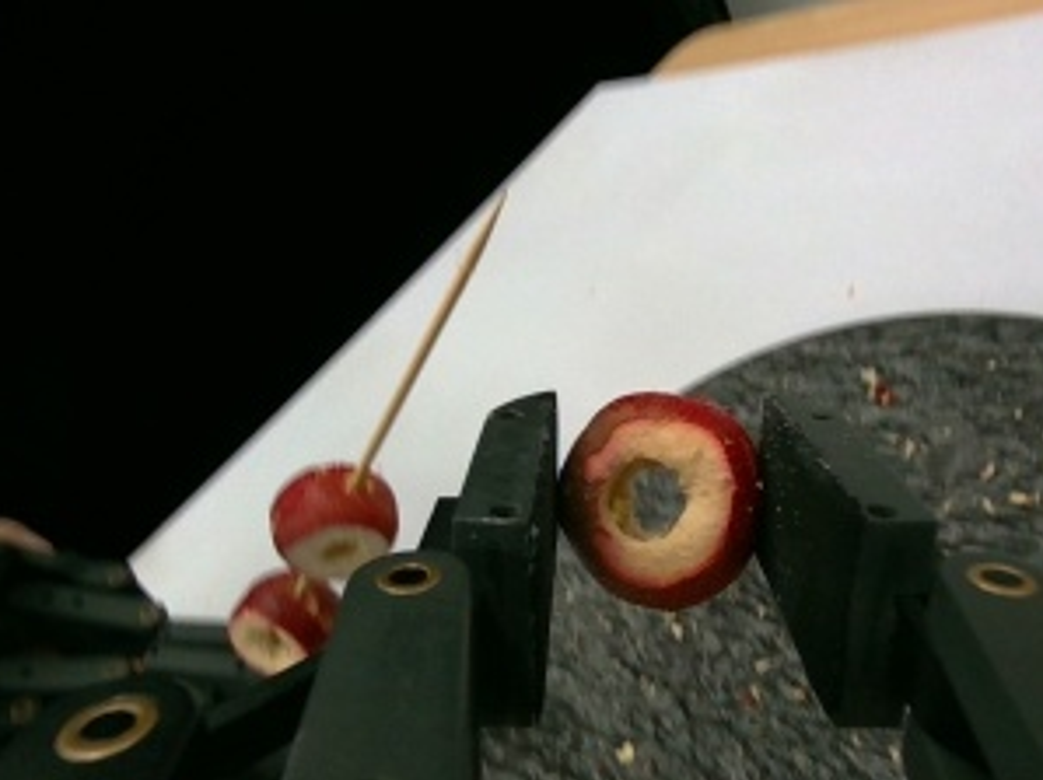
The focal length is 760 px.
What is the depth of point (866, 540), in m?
0.074
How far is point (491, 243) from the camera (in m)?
0.506
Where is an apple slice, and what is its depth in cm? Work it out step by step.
Location: (663, 445)
Edge pixels: (659, 393), (659, 606)
Apparent size = 606 − 393 = 213 px
Physical size ≈ 3.0 cm
Distance from the camera = focal length × physical size / apparent size = 760 × 3.0 / 213 = 10.7 cm
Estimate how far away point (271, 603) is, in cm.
20.9
